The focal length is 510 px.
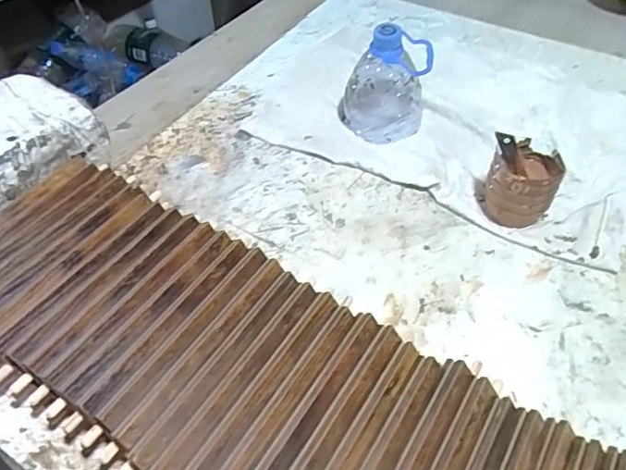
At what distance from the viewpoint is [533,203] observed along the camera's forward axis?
1.663 ft

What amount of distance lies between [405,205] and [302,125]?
179 millimetres

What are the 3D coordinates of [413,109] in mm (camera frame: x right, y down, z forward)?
(122, -152, 624)

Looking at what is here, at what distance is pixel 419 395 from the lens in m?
0.374

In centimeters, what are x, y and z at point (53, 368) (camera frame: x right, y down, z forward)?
(-20.0, 10.3, 39.6)

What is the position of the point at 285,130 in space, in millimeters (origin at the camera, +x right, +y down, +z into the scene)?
(-35, -132, 656)

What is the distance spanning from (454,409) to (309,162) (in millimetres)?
345

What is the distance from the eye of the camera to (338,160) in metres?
0.622

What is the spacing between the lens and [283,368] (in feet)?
1.281

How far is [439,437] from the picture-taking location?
35.5 cm

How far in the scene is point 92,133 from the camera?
57.6cm

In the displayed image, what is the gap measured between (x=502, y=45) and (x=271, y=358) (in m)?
0.602

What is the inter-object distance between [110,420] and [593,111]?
0.611 meters

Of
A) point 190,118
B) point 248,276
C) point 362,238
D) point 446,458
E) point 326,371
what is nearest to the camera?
point 446,458

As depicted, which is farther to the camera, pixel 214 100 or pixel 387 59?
pixel 214 100

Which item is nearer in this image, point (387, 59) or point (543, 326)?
point (543, 326)

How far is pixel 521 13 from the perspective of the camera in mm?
847

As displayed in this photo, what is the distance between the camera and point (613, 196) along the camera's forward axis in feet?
1.719

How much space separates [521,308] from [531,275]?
1.70 inches

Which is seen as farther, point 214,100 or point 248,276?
point 214,100

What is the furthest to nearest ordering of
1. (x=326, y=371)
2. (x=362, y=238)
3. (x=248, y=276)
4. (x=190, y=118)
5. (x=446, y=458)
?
(x=190, y=118) → (x=362, y=238) → (x=248, y=276) → (x=326, y=371) → (x=446, y=458)

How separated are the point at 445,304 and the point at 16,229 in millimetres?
416

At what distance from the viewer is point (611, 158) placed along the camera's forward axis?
1.916 feet
